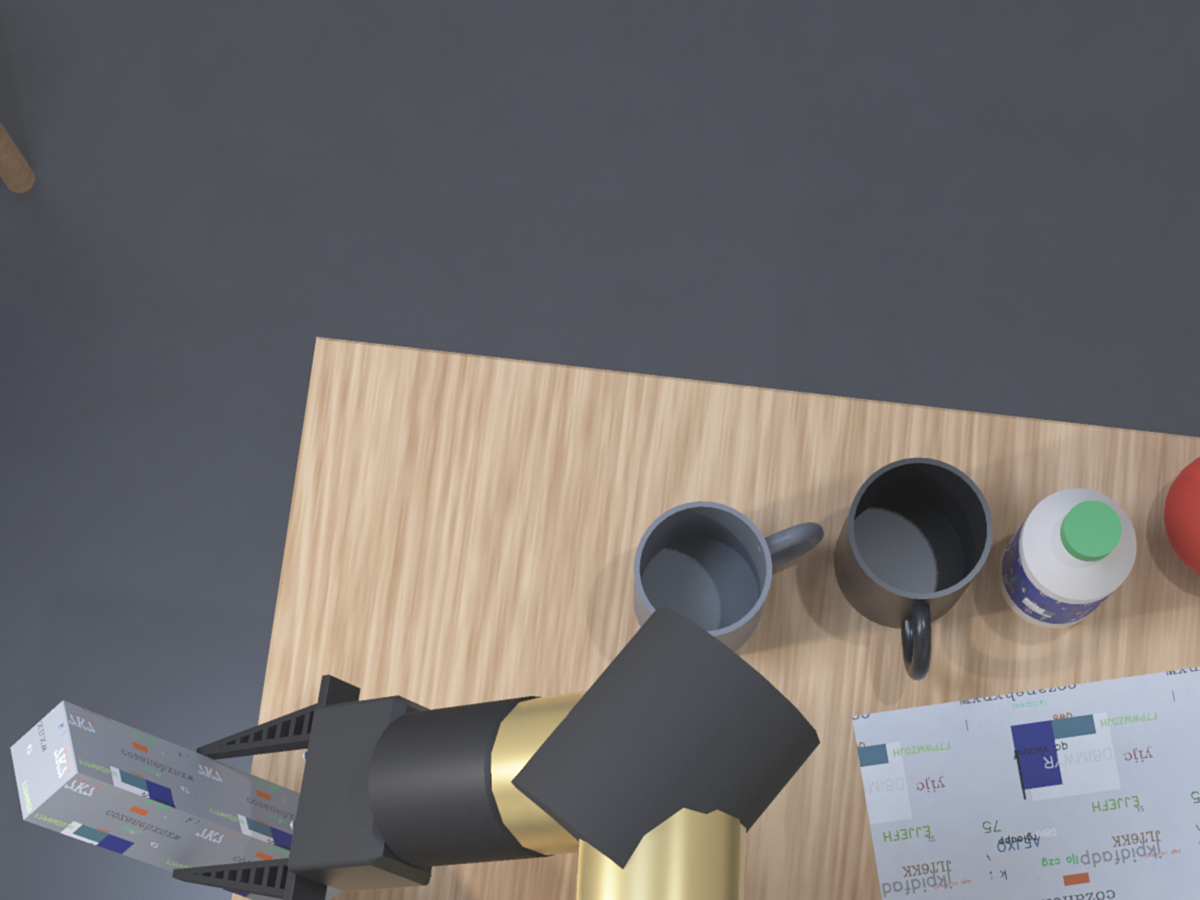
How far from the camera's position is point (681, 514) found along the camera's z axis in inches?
54.92

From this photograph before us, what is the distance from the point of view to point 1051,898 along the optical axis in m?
1.422

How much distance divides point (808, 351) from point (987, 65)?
33.3cm

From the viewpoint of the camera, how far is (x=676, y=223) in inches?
95.37

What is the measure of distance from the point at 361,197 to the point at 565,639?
105.3cm

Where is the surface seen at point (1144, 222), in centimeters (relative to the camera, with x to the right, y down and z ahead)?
(51.2, -21.4, 241.9)

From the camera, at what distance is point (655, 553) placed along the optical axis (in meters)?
1.458

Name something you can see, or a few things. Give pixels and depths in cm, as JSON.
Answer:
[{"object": "mug", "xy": [713, 567], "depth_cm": 146.3}]

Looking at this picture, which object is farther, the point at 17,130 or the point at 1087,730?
the point at 17,130

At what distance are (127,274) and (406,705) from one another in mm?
1297

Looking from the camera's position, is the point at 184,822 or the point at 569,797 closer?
the point at 569,797

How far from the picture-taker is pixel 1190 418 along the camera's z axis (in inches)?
93.48

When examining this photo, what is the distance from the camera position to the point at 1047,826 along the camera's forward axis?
1431 millimetres

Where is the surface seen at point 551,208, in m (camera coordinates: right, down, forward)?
(-0.046, -0.228, 2.427)

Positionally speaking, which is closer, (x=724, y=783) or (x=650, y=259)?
(x=724, y=783)

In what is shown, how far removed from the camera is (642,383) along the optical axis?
4.896 ft

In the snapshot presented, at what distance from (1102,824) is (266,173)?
4.135 feet

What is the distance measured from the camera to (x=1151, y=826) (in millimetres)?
1430
